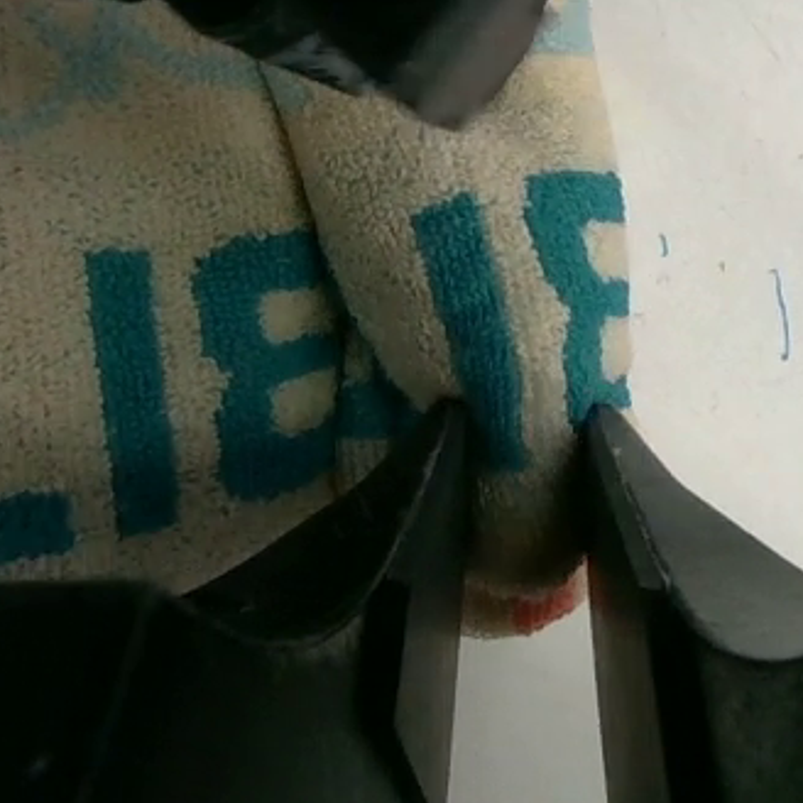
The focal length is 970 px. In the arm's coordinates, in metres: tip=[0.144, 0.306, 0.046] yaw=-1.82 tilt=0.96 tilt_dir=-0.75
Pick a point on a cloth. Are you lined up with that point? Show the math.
Cloth: at (99, 290)
Going straight down, the gripper lands at: (524, 427)
Gap right in the image ~ -0.056 m
Gap up in the image ~ 0.022 m
Image right, in the arm's axes = (cos(yaw), sin(yaw)) = (cos(-1.82), sin(-1.82)) = (-0.247, -0.969)
Image up, in the arm's axes = (-sin(yaw), cos(yaw)) = (0.969, -0.247)
Move = gap right * image right + gap up * image up = -0.056 * (-0.247, -0.969) + 0.022 * (0.969, -0.247) = (0.035, 0.049) m
Goal = tip + move = (0.144, 0.306) + (0.035, 0.049) = (0.179, 0.355) m
Length of the move = sqrt(0.035**2 + 0.049**2) = 0.060 m
Lined up (within 0.02 m)? 0.060 >= 0.02, so no
